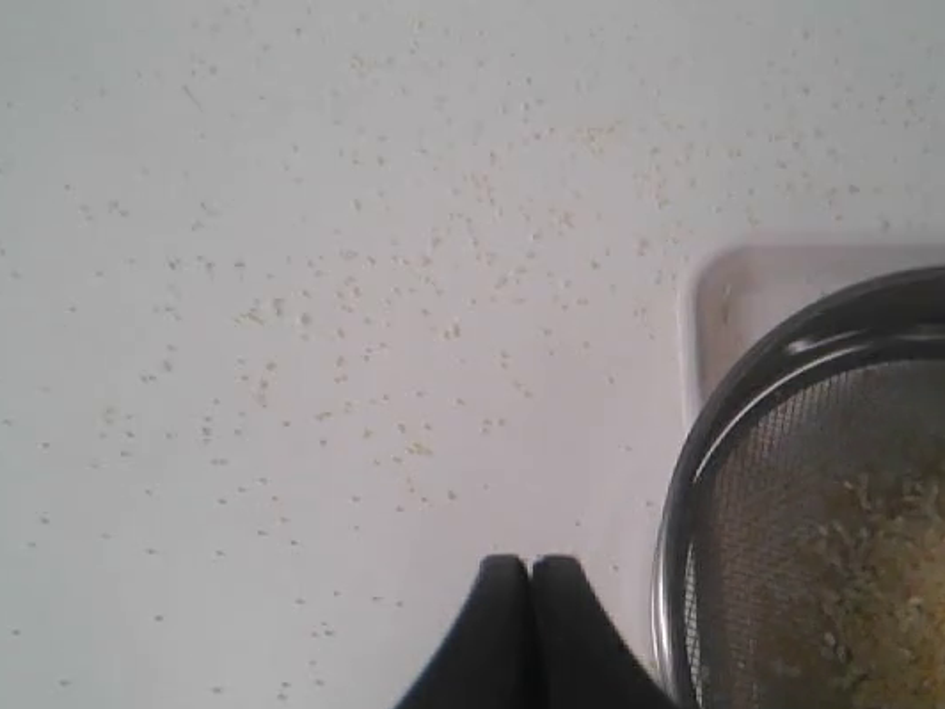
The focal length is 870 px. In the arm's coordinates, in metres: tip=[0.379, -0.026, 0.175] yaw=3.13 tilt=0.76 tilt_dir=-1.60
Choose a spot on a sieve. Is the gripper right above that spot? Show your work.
Sieve: at (899, 363)
Where the gripper would land: (513, 700)
Gap right in the image ≈ 0.132 m
Gap up in the image ≈ 0.109 m
Image right, in the arm's axes = (cos(yaw), sin(yaw)) = (cos(3.13), sin(3.13)) = (-1.000, 0.012)
Image up, in the arm's axes = (-sin(yaw), cos(yaw)) = (-0.012, -1.000)
Move = gap right × image right + gap up × image up = 0.132 × (-1.000, 0.012) + 0.109 × (-0.012, -1.000) = (-0.133, -0.107) m
Goal = tip + move = (0.379, -0.026) + (-0.133, -0.107) = (0.246, -0.133) m
Distance to move = √((-0.133)² + (-0.107)²) = 0.171 m
Lined up (within 0.02 m)? 0.171 ≥ 0.02, so no
